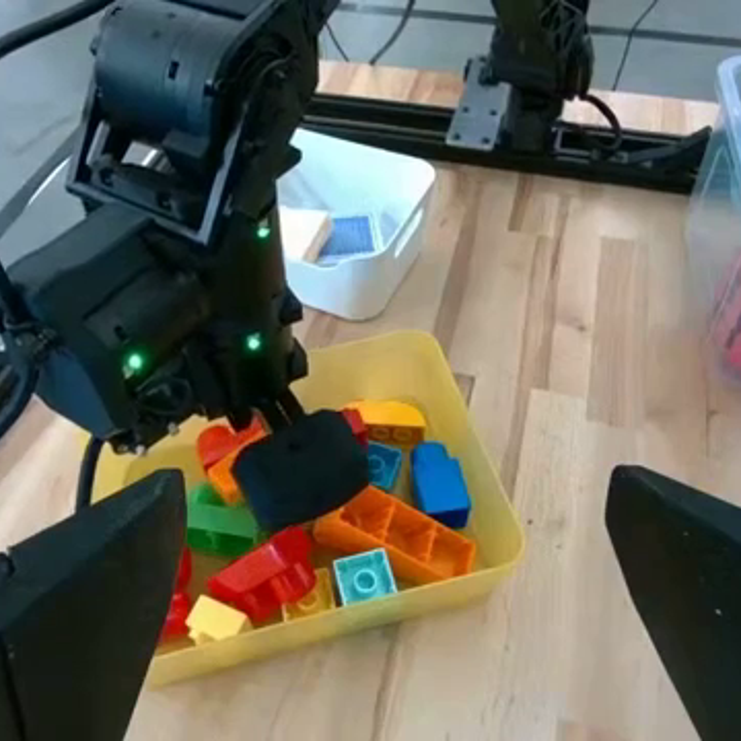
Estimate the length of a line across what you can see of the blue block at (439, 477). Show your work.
Physical span ≈ 5.6 cm
Edge pixels: (437, 444), (443, 524)
Span in pixels = √((443 − 437)² + (524 − 444)²) = 80 px
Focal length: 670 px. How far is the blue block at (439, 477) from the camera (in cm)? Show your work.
Depth = focal length × physical span ÷ span in pixels = 670 × 5.6 ÷ 80 = 46.9 cm
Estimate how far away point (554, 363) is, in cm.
54.6
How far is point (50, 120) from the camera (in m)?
2.474
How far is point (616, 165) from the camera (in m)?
0.676
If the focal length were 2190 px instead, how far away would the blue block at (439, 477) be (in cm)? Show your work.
Depth = focal length × physical span ÷ span in pixels = 2190 × 5.6 ÷ 80 = 153.3 cm
